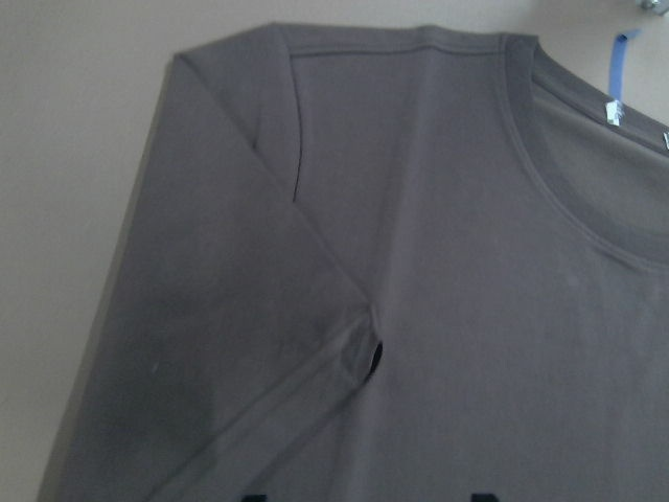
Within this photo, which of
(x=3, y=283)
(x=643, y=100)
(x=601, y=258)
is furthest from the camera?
(x=643, y=100)

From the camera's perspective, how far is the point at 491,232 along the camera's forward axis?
9.83 inches

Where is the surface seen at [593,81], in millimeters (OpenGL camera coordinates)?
(158, 106, -297)

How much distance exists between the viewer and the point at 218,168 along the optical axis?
21.1 centimetres

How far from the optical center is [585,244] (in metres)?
0.268

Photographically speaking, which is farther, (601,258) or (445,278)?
(601,258)

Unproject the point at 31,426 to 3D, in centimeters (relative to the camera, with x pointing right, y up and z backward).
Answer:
(-10.6, -6.1, -17.0)

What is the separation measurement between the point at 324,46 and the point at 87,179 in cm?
12.8

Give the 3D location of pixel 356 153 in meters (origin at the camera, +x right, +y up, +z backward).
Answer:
(0.011, 0.049, -0.234)

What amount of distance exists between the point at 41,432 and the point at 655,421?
11.40 inches

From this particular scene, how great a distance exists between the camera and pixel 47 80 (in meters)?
0.197

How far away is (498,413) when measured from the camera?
0.229m

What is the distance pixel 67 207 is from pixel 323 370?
0.398 ft

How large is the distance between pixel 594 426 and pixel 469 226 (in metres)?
0.119

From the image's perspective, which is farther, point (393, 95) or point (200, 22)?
point (393, 95)

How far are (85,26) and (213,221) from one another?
10.0 cm

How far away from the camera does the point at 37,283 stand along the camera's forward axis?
0.591 ft

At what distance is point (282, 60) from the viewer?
232mm

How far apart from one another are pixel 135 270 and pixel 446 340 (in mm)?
140

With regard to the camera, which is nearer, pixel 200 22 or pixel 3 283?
pixel 3 283

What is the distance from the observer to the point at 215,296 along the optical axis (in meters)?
0.199

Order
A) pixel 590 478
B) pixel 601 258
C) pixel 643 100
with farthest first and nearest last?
1. pixel 643 100
2. pixel 601 258
3. pixel 590 478

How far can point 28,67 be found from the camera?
0.195 meters
